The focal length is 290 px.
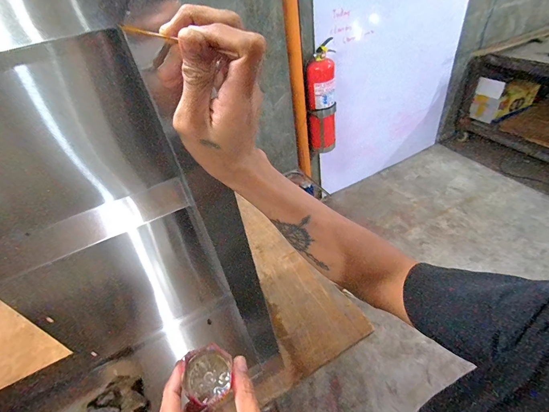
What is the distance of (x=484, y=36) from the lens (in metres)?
2.079

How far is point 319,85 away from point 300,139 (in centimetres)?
29.5

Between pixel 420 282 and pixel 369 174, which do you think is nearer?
pixel 420 282

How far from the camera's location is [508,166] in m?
2.106

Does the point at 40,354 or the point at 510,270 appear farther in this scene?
the point at 510,270

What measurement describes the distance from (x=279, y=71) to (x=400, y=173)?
140.6cm

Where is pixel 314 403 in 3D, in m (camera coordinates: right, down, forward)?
(0.168, 0.838, 1.248)

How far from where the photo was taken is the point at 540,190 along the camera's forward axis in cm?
194.7

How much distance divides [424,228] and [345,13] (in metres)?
1.329

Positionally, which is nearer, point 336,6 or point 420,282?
point 420,282

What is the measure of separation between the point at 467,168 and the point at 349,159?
0.957 metres

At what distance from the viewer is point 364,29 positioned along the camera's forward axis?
1650 millimetres

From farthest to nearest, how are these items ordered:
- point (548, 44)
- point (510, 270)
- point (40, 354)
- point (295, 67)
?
point (548, 44) → point (510, 270) → point (295, 67) → point (40, 354)

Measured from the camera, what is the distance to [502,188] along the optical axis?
2013 millimetres

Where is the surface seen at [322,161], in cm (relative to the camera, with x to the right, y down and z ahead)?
(31.5, -29.1, 193.4)

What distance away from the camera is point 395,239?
1.836m

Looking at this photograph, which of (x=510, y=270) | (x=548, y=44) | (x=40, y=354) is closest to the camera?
(x=40, y=354)

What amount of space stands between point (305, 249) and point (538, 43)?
2.677 metres

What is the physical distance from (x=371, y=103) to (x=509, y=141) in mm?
1085

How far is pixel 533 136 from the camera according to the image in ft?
7.024

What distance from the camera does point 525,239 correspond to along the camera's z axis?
169.1 centimetres

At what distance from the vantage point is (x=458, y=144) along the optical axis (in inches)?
93.18

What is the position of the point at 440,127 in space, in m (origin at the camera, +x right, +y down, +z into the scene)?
(1.314, -0.619, 2.335)
